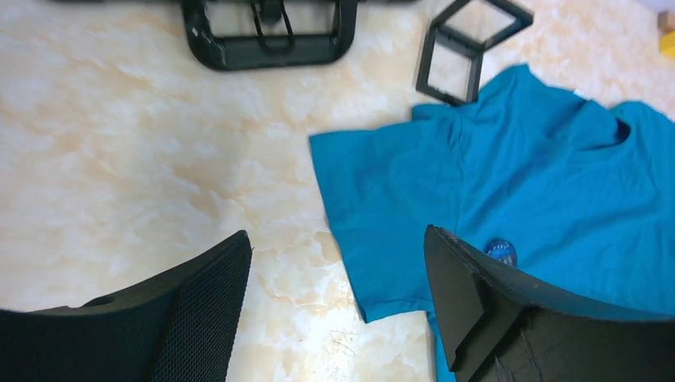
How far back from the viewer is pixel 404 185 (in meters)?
0.326

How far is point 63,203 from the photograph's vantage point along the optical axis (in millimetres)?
239

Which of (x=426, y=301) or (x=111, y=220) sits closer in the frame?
(x=111, y=220)

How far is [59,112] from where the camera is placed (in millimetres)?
244

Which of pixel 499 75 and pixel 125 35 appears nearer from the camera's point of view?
pixel 125 35

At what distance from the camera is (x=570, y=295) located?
0.078m

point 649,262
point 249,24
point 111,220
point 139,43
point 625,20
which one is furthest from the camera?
point 625,20

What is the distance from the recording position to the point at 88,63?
0.834ft

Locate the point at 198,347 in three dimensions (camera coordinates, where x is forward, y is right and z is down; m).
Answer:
(0.092, -0.037, 0.041)

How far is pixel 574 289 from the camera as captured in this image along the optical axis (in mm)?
390

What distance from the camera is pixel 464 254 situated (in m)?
0.110

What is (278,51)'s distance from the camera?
28.4 centimetres

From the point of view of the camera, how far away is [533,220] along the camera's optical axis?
378mm

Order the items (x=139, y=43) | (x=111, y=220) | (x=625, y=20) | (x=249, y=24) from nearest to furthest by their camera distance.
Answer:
(x=111, y=220) < (x=139, y=43) < (x=249, y=24) < (x=625, y=20)

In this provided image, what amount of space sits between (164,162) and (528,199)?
363 mm

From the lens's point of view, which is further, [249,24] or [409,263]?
[409,263]

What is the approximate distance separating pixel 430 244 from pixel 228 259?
0.079 metres

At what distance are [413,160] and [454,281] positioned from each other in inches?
9.07

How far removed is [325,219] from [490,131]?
0.208 meters

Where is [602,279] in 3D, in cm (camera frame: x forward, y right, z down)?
(40.7, 31.8, 10.6)

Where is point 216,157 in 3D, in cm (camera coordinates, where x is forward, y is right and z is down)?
(27.7, -9.6, -2.7)

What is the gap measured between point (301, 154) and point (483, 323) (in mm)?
233

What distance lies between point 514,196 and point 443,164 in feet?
0.315
